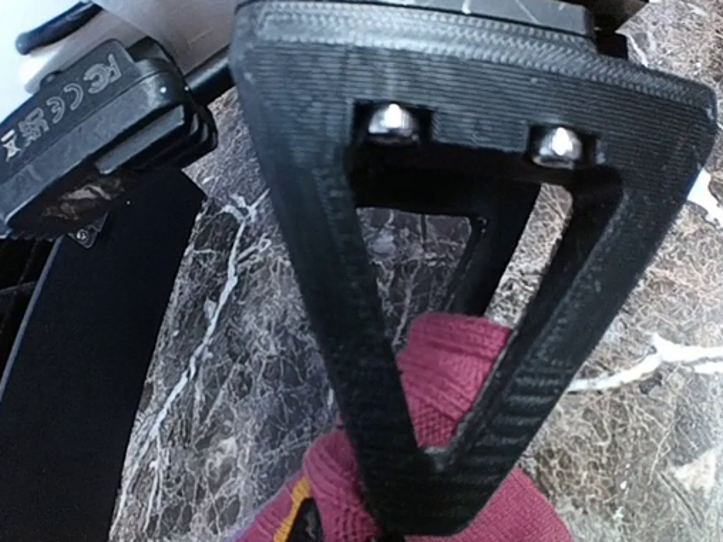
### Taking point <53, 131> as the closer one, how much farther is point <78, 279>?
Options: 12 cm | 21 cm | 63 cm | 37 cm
12 cm

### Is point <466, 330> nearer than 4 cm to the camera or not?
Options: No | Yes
No

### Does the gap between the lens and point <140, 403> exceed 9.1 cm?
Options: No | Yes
Yes

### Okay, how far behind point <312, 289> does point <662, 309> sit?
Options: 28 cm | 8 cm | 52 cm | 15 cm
8 cm

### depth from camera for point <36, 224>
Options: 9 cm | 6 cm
9 cm

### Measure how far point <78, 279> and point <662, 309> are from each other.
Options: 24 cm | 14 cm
24 cm

